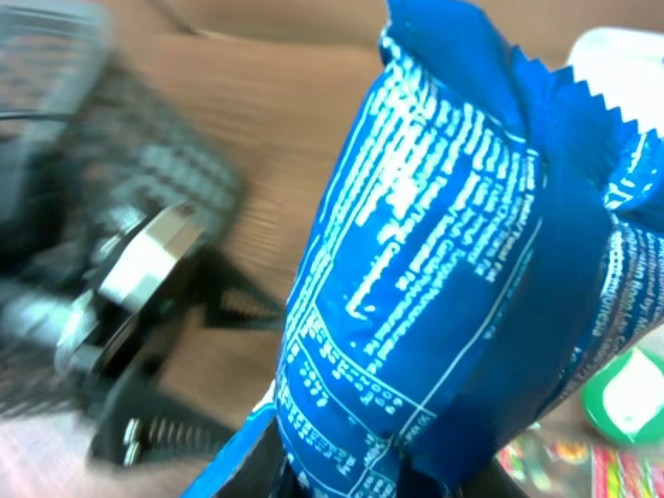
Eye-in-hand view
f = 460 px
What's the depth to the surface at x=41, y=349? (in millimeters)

Its depth is about 274 mm.

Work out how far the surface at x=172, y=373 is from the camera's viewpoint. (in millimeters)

The depth is 613 mm.

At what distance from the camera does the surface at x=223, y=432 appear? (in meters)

0.253 m, roughly.

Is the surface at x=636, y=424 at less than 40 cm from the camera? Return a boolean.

True

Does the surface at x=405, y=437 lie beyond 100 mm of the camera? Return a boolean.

False

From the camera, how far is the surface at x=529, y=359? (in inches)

2.4 in, roughly.

